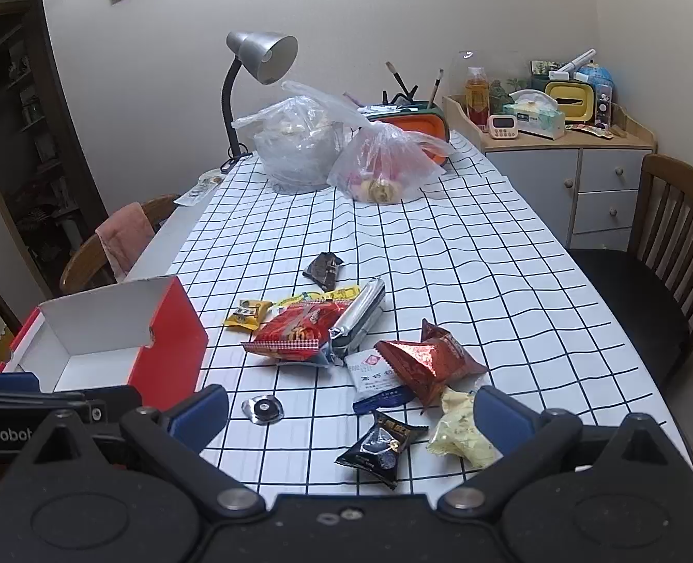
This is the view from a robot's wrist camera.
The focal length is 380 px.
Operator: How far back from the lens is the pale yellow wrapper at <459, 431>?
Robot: Around 28.6 cm
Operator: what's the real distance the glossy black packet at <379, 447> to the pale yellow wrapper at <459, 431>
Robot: Around 6.9 cm
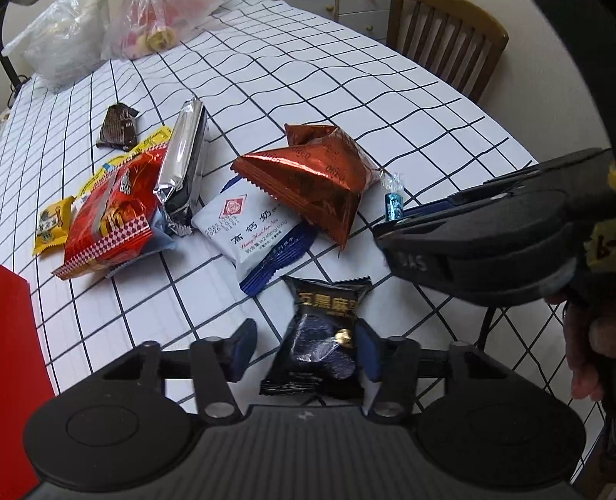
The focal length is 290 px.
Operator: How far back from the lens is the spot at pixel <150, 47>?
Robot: Around 34.0 cm
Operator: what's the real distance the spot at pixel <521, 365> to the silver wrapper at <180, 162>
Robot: Around 28.5 cm
